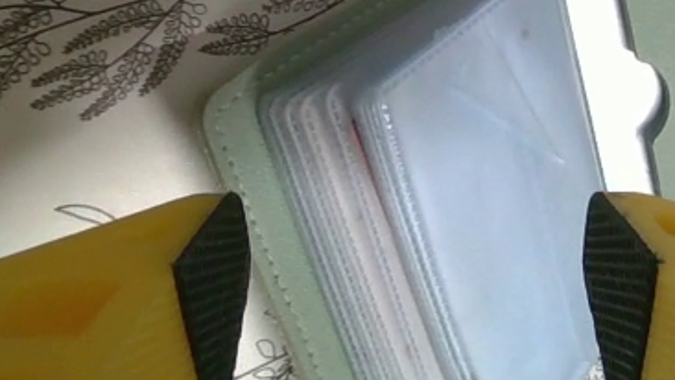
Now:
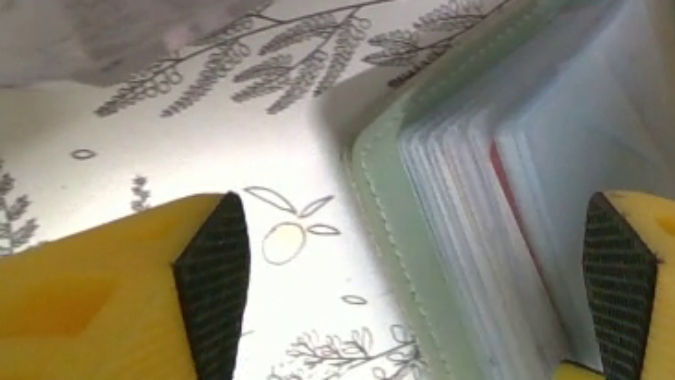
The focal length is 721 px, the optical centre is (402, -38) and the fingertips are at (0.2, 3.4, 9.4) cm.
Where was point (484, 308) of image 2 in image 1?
[359, 315]
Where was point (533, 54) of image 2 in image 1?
[405, 25]
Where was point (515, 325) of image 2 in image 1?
[391, 333]
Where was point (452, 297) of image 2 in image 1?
[326, 302]
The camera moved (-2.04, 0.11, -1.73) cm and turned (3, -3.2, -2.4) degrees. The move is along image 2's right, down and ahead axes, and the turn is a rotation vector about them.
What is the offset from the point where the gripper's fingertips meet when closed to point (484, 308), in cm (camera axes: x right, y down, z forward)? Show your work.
In image 1: (359, 315)
Lens distortion: small
With the camera's turn undone = (359, 315) rotated by (-3, 3.2, 2.4) degrees = (383, 361)
Parallax in x = 383 - 484 = -101 px
Pixels from centre = 383 - 402 = -19 px
Depth = (focal length * move right - pixels from centre * move ahead) / parallax = (721 * (-2.04) - (-19) * (-1.73)) / (-101) = (-1470.84 - 32.87) / (-101) = -1503.71 / (-101) = 14.9 cm
Right of the camera = (x - centre x) * depth / focal length = (484 - 402) * 14.9 / 721 = 1.7 cm
Down from the camera = (y - centre y) * depth / focal length = (308 - (-38)) * 14.9 / 721 = 7.2 cm
Offset = (right, down, depth) - fingertips = (1.7, 7.2, 14.9) - (0.2, 3.4, 9.4) = (1.5, 3.8, 5.5) cm
Between the fingers? no
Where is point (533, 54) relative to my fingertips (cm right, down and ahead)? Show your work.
In image 1: (405, 25)
Lens distortion: small
With the camera's turn undone = (405, 25) rotated by (-3, 3.2, 2.4) degrees = (442, 64)
Parallax in x = 442 - 533 = -91 px
Pixels from centre = 442 - 402 = 40 px
Depth = (focal length * move right - pixels from centre * move ahead) / parallax = (721 * (-2.04) - 40 * (-1.73)) / (-91) = (-1470.84 - (-69.2)) / (-91) = -1401.64 / (-91) = 15.4 cm
Right of the camera = (x - centre x) * depth / focal length = (533 - 402) * 15.4 / 721 = 2.8 cm
Down from the camera = (y - centre y) * depth / focal length = (54 - (-38)) * 15.4 / 721 = 2.0 cm
Offset = (right, down, depth) - fingertips = (2.8, 2.0, 15.4) - (0.2, 3.4, 9.4) = (2.6, -1.4, 6.0) cm
Between the fingers? no
